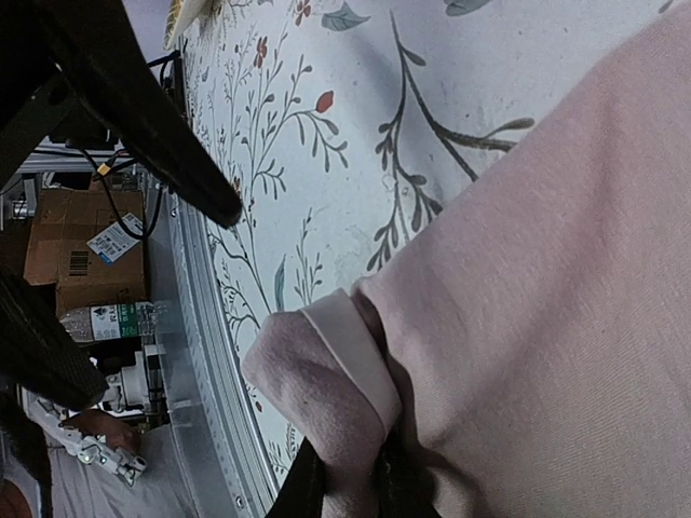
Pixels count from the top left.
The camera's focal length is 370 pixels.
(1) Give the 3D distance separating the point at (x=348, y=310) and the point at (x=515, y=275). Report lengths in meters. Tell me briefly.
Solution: roughly 0.042 meters
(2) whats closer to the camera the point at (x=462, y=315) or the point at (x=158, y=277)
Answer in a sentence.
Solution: The closer one is the point at (x=462, y=315).
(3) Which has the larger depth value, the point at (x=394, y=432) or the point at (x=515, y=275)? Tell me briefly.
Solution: Probably the point at (x=394, y=432).
